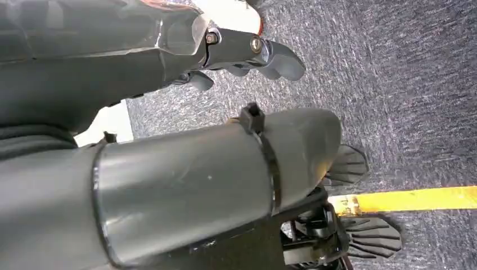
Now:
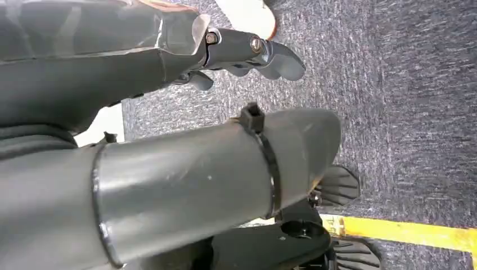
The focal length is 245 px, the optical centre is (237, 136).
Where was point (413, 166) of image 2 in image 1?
[416, 131]
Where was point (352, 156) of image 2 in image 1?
[355, 132]
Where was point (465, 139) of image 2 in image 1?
[461, 96]
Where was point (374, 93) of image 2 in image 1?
[365, 68]
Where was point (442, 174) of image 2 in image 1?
[445, 134]
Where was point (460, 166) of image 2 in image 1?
[462, 123]
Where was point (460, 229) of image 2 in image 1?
[474, 186]
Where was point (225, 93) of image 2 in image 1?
[224, 95]
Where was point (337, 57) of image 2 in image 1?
[323, 40]
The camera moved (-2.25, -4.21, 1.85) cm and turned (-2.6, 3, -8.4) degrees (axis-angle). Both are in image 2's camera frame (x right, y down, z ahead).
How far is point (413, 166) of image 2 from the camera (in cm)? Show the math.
Same point in image 1: (416, 131)
Lens distortion: small
Without the rotation = (416, 131) rotated by (2.6, -3, 8.4) degrees = (397, 145)
Shift in y = 145 - 166 = -21 px
Pixels from centre = 145 - 136 = 9 px
Depth = (focal length * move down - pixels from centre * move ahead) / shift = (245 * (-4.21) - 9 * 1.85) / (-21) = (-1031.45 - 16.65) / (-21) = -1048.1 / (-21) = 49.9 cm
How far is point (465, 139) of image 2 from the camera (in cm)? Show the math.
Same point in image 1: (461, 96)
Lens distortion: small
Without the rotation = (461, 96) rotated by (2.6, -3, 8.4) degrees = (444, 118)
Shift in x = 444 - 465 = -21 px
Pixels from centre = 444 - 237 = 207 px
Depth = (focal length * move right - pixels from centre * move ahead) / shift = (245 * (-2.25) - 207 * 1.85) / (-21) = (-551.25 - 382.95) / (-21) = -934.2 / (-21) = 44.5 cm
